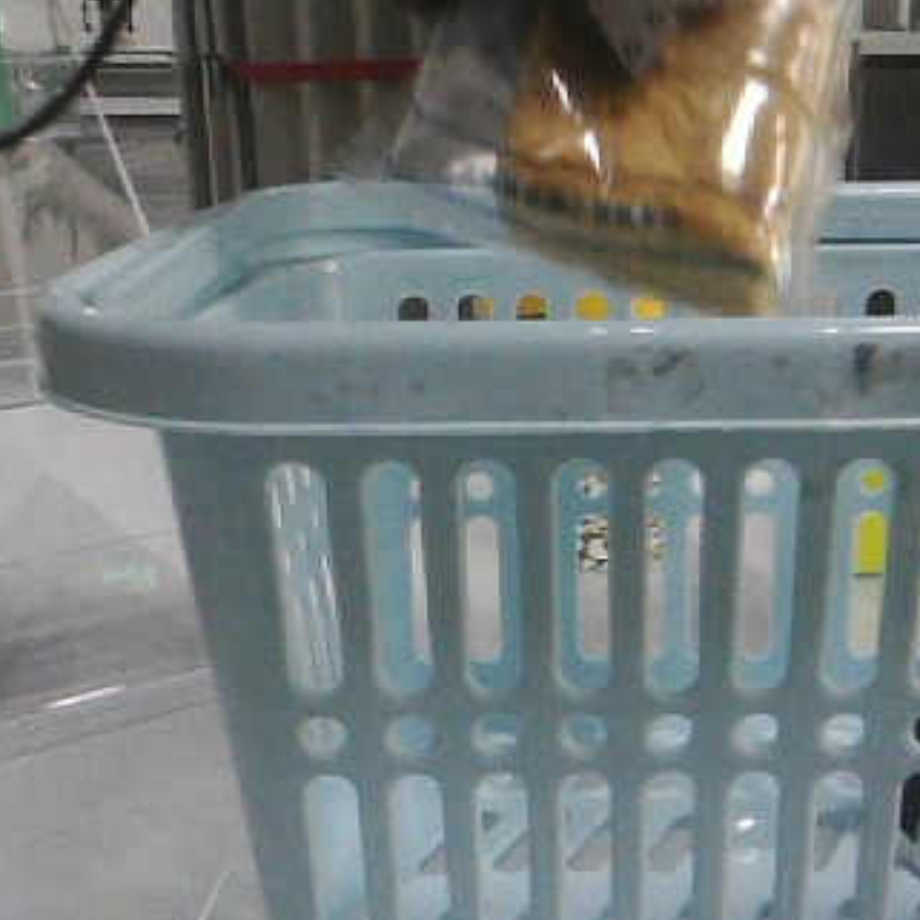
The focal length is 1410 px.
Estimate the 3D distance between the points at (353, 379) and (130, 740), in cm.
29.2
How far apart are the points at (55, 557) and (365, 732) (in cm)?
44.0
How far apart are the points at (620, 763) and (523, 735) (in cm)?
2.3
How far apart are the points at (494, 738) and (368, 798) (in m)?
0.032
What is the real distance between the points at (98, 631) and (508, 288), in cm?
24.6
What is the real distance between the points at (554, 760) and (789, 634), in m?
0.060
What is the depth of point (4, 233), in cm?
163.1
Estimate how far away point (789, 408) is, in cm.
25.6
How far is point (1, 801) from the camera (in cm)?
46.5
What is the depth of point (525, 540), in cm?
28.9
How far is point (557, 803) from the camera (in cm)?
31.9
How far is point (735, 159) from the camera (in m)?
0.338
